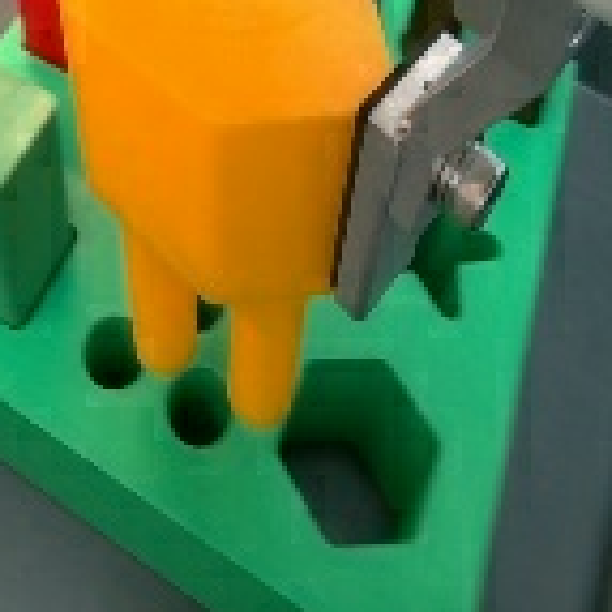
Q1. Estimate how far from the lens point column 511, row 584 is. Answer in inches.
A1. Around 10.4 in.

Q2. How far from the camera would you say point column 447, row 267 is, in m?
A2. Around 0.287 m.

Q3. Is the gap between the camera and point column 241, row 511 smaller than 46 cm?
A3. Yes.

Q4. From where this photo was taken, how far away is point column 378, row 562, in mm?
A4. Around 206 mm.

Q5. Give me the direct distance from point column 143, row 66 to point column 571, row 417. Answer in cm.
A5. Around 24.0 cm.

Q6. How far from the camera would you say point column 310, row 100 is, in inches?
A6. Around 4.6 in.

